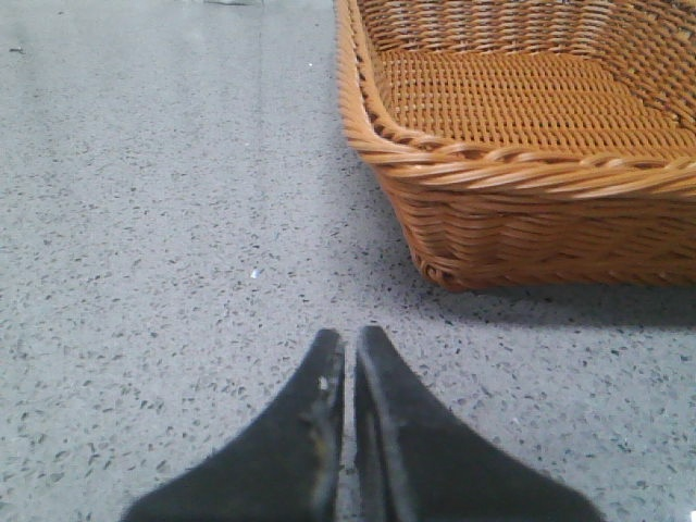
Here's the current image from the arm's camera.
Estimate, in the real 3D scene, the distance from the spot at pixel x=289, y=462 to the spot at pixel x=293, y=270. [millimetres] They're about 153 millimetres apart.
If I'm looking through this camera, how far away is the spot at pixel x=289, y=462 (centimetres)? 6.2 centimetres.
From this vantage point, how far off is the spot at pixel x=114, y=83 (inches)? The depth is 14.9 inches.
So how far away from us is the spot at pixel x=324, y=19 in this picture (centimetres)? About 55.9 centimetres.
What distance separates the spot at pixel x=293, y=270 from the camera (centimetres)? Maybe 21.4 centimetres.
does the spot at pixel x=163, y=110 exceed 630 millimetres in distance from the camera no
